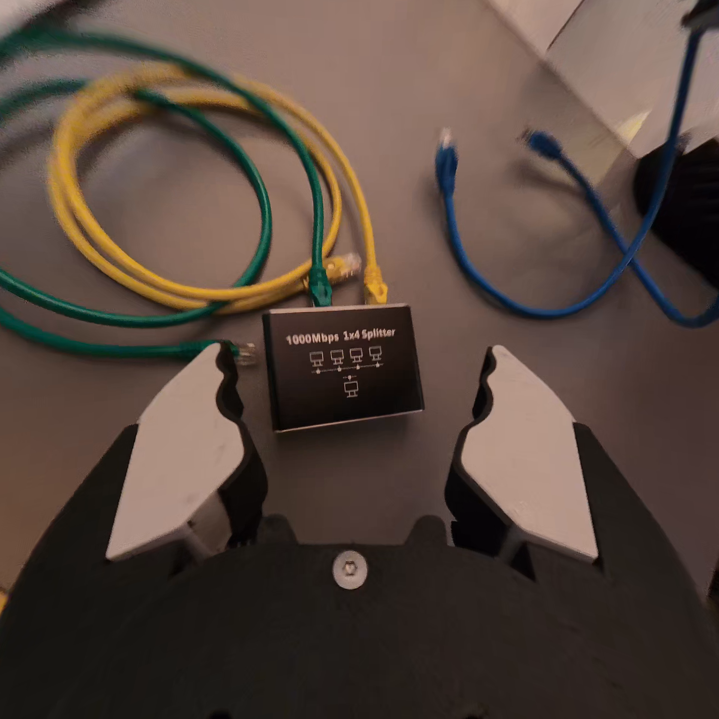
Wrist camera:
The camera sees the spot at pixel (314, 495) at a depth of 6.9 inches.
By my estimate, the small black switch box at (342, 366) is 6.3 inches from the camera.
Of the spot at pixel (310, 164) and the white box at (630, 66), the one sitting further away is the white box at (630, 66).
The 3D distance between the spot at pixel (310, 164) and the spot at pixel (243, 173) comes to 1.7 inches.
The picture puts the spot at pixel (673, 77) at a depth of 9.3 inches.
